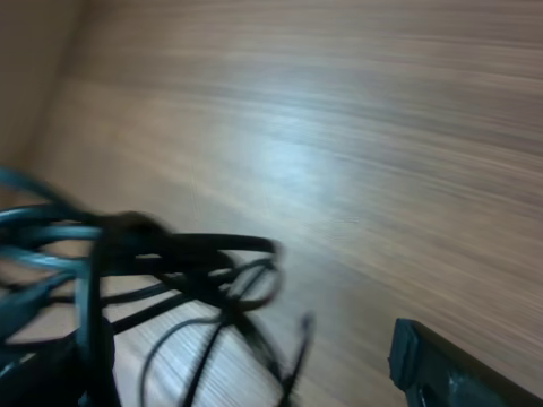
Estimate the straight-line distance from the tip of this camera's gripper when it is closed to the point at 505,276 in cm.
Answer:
29.5

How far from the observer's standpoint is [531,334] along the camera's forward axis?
297 millimetres

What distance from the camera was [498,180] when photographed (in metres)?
0.33

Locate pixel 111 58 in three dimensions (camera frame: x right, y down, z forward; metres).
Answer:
(-0.293, -0.266, 0.657)

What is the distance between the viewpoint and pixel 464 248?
0.33m

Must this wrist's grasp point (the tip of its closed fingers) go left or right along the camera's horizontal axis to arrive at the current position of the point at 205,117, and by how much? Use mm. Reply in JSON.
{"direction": "left", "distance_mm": 90}

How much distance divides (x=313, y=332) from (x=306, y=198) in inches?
5.69

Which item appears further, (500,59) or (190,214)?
(190,214)

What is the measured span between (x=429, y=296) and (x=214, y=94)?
0.37m

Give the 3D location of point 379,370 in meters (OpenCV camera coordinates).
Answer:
(0.102, 0.157, 0.348)

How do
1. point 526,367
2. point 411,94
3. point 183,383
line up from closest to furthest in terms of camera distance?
point 526,367 → point 411,94 → point 183,383

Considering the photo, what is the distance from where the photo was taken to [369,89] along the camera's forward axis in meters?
0.40

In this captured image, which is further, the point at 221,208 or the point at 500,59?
the point at 221,208

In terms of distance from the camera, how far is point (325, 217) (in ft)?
1.31

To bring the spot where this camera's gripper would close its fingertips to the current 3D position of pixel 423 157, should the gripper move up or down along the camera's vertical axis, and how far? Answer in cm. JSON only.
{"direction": "up", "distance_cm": 7.9}

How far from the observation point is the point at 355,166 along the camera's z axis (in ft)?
1.29

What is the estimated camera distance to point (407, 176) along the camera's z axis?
364mm

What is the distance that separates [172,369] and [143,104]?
404 millimetres

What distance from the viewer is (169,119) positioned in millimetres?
552

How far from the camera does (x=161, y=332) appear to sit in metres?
0.49

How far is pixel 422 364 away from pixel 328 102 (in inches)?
14.65

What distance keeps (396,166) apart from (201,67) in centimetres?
32.4

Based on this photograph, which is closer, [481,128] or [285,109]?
[481,128]

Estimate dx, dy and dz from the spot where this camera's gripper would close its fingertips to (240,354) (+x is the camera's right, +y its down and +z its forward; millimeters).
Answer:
(-33, 141, 330)

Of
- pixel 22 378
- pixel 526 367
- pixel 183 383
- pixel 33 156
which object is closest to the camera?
pixel 22 378

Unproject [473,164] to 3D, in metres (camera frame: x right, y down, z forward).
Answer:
(0.183, -0.035, 0.337)
